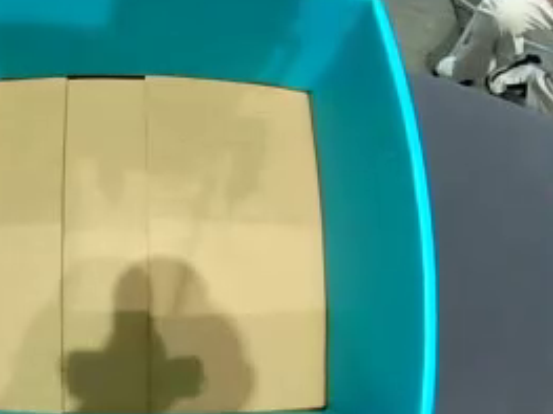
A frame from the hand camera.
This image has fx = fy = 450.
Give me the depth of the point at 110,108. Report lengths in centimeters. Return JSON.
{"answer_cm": 34}
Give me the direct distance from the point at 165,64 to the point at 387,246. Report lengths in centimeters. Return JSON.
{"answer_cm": 22}
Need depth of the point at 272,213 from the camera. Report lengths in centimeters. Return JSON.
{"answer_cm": 37}
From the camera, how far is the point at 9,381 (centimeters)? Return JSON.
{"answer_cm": 27}
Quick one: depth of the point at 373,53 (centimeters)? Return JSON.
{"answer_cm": 29}
